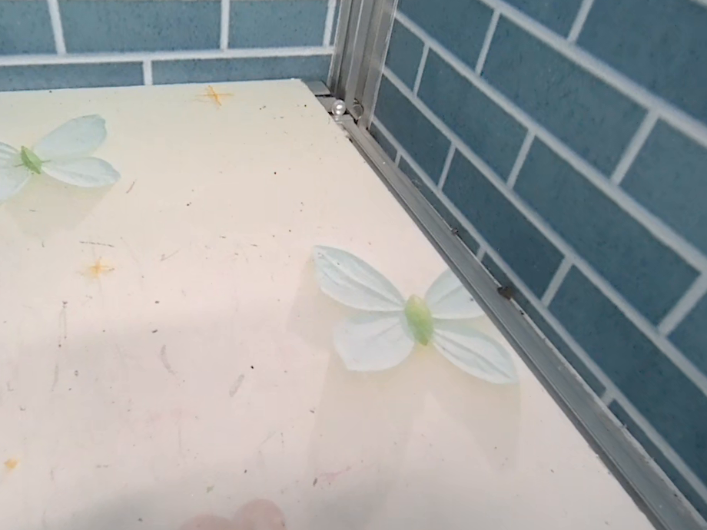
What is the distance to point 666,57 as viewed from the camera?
0.270 metres

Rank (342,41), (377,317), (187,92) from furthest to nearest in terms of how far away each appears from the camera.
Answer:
1. (342,41)
2. (187,92)
3. (377,317)

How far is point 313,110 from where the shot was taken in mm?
411

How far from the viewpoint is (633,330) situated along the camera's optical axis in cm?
29.5

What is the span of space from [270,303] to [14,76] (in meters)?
0.289

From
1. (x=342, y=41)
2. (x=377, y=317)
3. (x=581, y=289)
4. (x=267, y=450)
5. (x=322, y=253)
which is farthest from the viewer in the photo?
(x=342, y=41)

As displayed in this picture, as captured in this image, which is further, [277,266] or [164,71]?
[164,71]

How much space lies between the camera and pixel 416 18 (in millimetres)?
432

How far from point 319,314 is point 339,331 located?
1.3 centimetres

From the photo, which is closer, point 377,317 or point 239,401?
point 239,401

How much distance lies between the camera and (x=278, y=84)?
43.5 centimetres

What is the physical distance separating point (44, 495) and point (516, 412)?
0.194m

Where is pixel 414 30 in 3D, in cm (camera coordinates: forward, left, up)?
(43.6, -4.3, 16.5)

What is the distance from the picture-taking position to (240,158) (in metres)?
0.345

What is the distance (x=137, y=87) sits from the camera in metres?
0.387

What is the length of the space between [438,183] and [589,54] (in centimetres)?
14.2

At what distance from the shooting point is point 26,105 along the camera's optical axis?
0.341 m

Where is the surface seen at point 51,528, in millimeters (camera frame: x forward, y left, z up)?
(152, 101, -82)

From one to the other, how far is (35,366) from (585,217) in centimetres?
29.0

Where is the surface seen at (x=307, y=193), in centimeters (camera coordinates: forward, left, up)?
(33.0, 3.0, 3.9)

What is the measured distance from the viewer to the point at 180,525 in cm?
16.4

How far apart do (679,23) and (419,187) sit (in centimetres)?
21.0

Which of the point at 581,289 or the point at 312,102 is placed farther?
the point at 312,102
